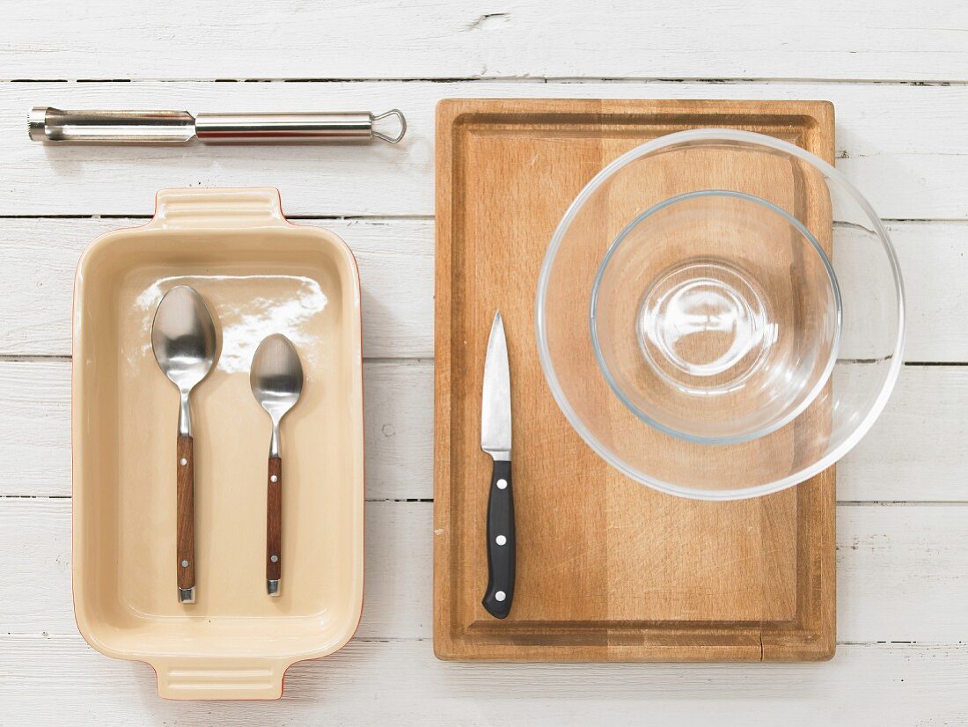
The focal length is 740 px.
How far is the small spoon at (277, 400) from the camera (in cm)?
58.9
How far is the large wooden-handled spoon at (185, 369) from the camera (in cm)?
58.8
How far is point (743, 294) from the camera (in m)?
0.530
